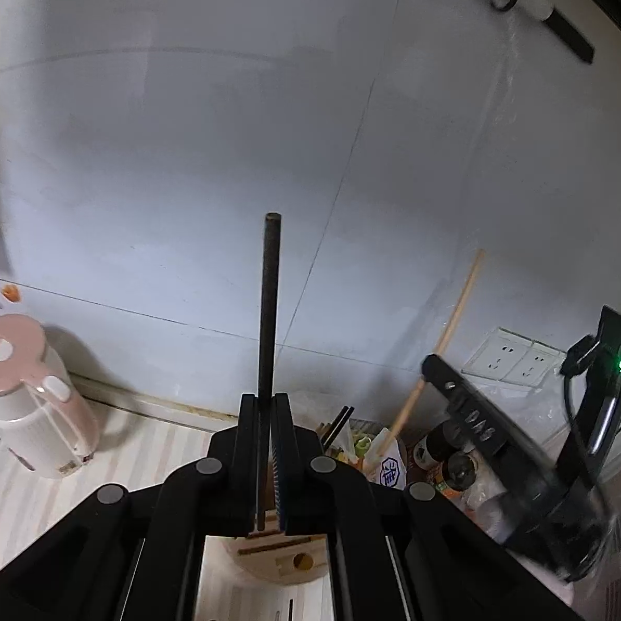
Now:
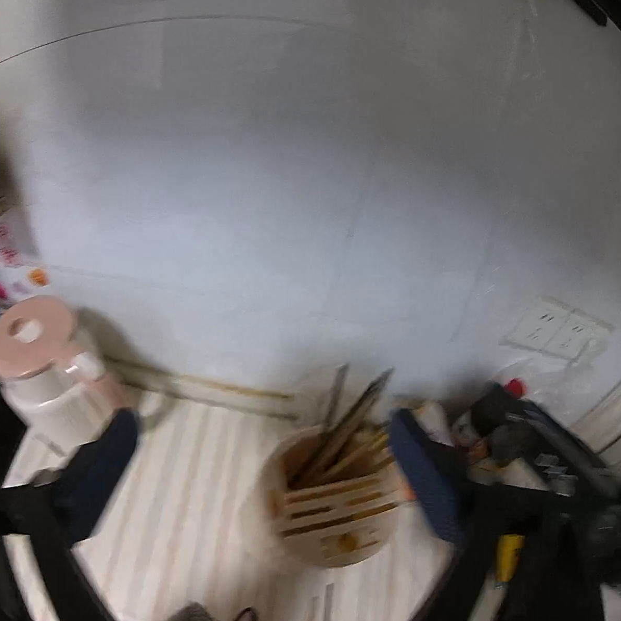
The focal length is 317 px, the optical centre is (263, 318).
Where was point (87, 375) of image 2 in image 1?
[56, 396]
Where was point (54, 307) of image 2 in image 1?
[26, 327]
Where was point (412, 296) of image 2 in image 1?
[370, 329]
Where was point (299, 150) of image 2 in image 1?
[264, 190]
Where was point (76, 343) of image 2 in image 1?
[46, 364]
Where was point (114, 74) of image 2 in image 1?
[92, 103]
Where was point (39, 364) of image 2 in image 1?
[10, 384]
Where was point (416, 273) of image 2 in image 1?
[374, 308]
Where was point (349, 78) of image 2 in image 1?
[317, 120]
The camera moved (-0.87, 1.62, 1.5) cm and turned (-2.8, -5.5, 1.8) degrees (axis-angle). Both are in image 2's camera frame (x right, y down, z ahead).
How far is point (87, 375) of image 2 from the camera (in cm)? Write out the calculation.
In image 1: (56, 396)
Lens distortion: too large to triangulate
Depth ≈ 28.6 cm
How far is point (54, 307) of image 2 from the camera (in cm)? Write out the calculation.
In image 1: (26, 327)
Lens distortion: too large to triangulate
Depth ≈ 31.7 cm
